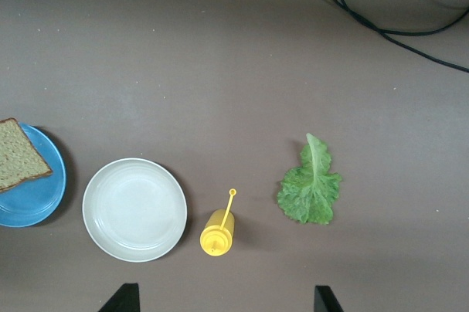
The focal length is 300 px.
The yellow squeeze bottle located at x=217, y=239: how far in front of the fingers, along the direction the hand points?
10.4 inches.
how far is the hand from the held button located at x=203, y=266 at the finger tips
Not found.
